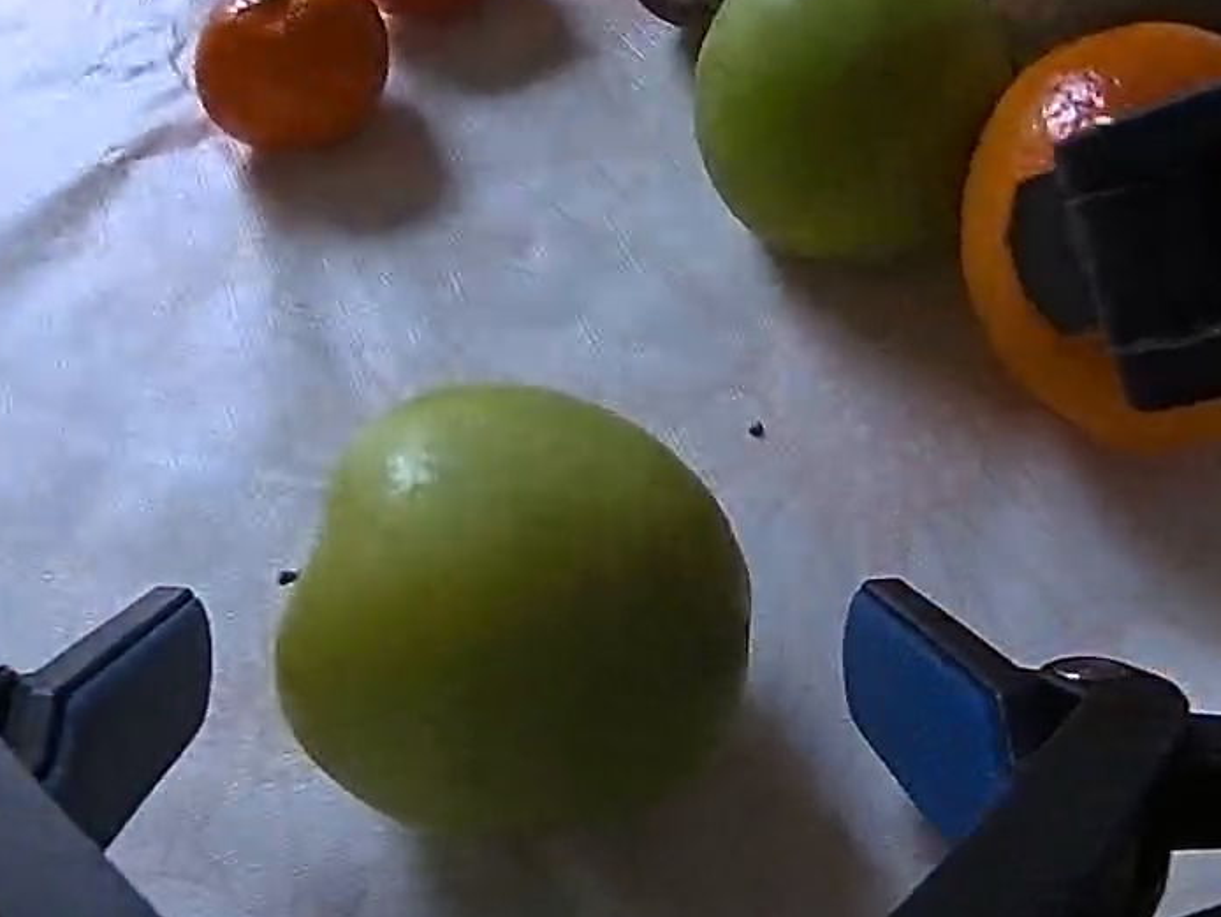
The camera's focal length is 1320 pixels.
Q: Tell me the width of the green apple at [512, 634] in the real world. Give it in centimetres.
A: Approximately 4.7 centimetres
